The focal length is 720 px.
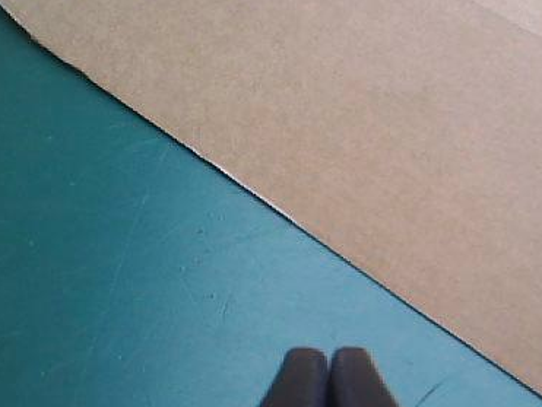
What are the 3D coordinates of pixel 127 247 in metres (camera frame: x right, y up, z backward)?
(-0.049, -0.015, -0.253)

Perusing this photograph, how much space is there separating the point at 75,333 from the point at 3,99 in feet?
0.327

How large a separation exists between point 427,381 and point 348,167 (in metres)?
0.081

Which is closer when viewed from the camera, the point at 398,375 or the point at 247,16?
the point at 398,375

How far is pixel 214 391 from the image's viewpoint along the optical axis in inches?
9.03

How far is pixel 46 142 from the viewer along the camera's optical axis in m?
0.273

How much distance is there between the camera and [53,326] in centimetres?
24.2

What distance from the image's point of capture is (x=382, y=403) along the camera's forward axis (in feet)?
0.319

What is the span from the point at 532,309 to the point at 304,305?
7.5 cm

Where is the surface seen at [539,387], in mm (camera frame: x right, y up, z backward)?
(84, -58, -222)

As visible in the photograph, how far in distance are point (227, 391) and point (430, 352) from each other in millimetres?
66

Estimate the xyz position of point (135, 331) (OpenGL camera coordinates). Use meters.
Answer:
(-0.044, -0.042, -0.239)

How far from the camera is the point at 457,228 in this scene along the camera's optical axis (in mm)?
246

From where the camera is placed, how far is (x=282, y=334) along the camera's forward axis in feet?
0.774

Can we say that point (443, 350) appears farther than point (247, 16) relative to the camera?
No

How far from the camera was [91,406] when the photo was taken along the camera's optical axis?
230 millimetres

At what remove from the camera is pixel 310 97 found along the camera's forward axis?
27.4 centimetres

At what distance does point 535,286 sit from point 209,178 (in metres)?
0.119

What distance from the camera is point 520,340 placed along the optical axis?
22.8 centimetres

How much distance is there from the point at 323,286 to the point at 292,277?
0.011m
